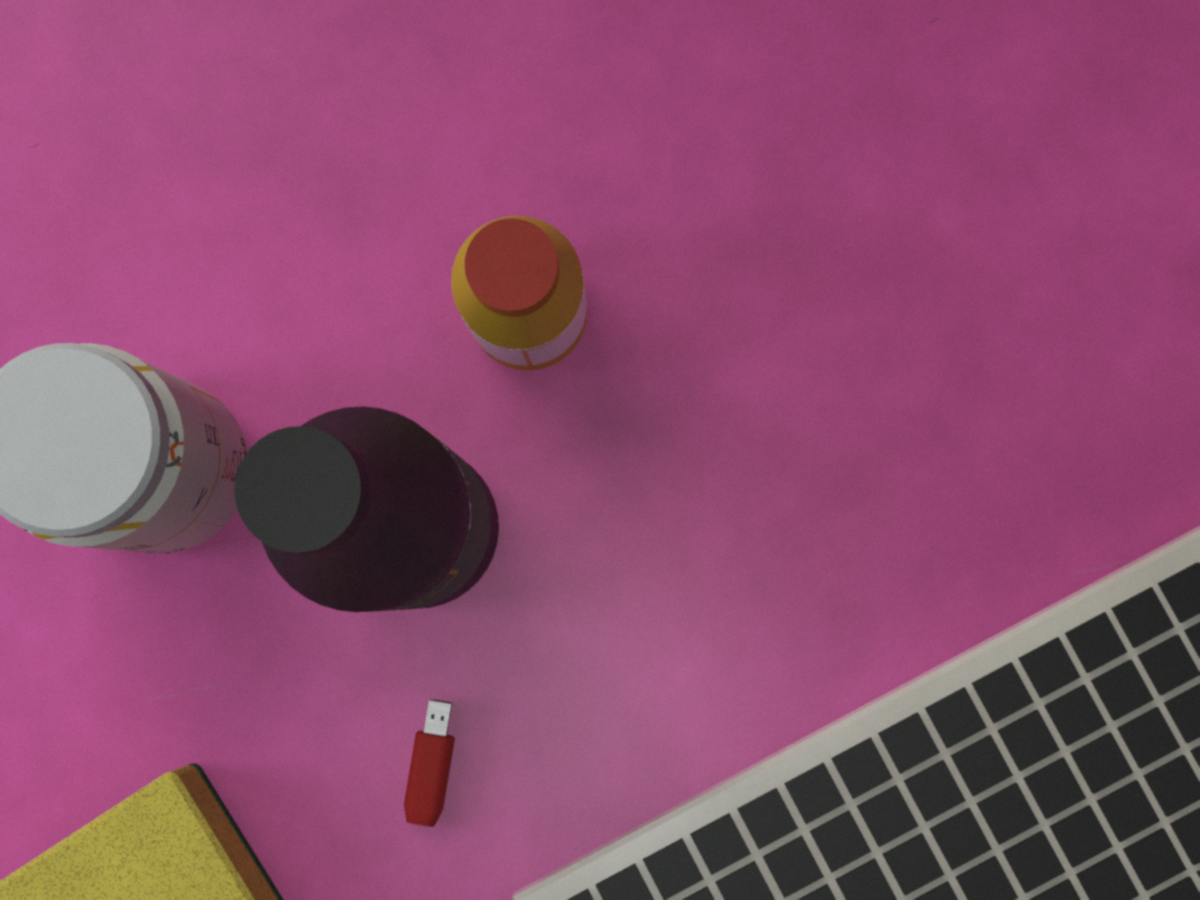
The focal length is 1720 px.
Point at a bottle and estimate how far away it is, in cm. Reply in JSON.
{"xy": [367, 511], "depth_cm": 42.2}
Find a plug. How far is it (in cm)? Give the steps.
Pixel: (430, 767)
Endpoints: (420, 824), (441, 700)
Size in pixels = sqrt((441 - 420)^2 + (824 - 700)^2) = 126 px
Actual size: about 4.5 cm
Depth = focal length * actual size / size in pixels = 1720 * 4.5 / 126 = 61.4 cm
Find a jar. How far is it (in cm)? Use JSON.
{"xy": [113, 451], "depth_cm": 52.2}
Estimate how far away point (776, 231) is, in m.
0.644
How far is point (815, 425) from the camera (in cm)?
63.8
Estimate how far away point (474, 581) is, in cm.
62.2
